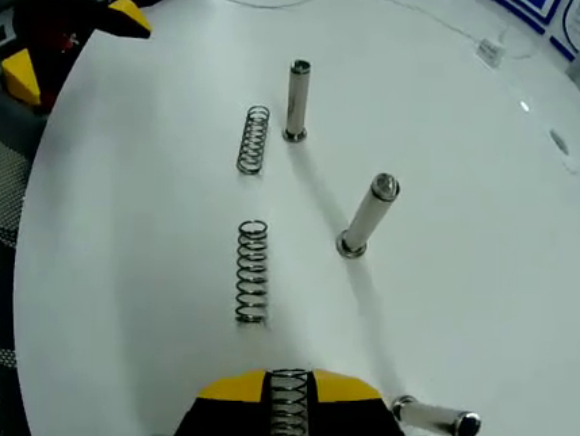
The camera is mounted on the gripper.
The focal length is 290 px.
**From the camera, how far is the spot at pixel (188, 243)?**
Roughly 15.2 centimetres.

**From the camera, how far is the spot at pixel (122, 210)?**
Roughly 15.9 centimetres.

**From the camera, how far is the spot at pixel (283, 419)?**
Roughly 11.0 centimetres.

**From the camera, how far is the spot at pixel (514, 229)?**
Roughly 17.0 centimetres.

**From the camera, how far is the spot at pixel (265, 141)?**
Roughly 19.0 centimetres.

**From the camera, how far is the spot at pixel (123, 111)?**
Roughly 20.5 centimetres.

